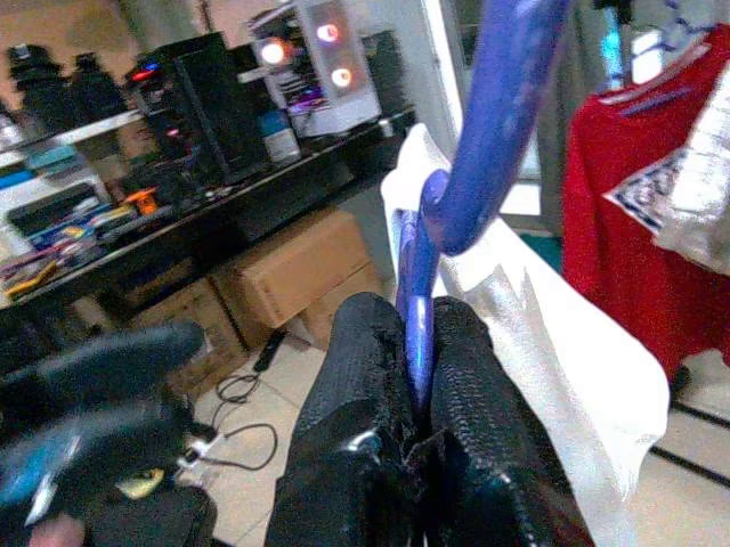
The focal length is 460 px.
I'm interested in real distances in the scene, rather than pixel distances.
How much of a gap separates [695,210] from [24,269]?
1.419 metres

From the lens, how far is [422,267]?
7.3cm

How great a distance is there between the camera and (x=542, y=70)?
5.6 cm

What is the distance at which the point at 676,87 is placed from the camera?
24.79 inches

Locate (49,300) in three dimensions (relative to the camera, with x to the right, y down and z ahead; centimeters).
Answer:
(-71.6, 7.3, 105.0)

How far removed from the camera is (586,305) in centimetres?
17.1

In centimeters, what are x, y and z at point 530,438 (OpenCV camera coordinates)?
(2.3, 2.3, 6.0)

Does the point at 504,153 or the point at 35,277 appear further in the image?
the point at 35,277

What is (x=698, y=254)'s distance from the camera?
61.4 cm

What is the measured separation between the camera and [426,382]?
7.1 centimetres

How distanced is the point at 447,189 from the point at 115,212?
1.385 meters

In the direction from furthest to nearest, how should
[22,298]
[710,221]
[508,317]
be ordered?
1. [22,298]
2. [710,221]
3. [508,317]

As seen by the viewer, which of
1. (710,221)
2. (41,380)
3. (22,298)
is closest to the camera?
(41,380)

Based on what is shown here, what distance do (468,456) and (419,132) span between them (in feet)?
0.459

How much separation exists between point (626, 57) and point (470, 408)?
0.825m

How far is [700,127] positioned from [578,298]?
0.538m

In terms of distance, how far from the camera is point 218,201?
127.6 cm

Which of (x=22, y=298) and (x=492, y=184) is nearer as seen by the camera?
(x=492, y=184)

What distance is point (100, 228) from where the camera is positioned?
121.5 centimetres

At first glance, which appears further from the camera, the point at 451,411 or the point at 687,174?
the point at 687,174

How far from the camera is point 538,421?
6.4 centimetres

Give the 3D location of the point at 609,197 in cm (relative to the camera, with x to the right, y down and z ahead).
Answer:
(38.1, -10.9, 69.2)
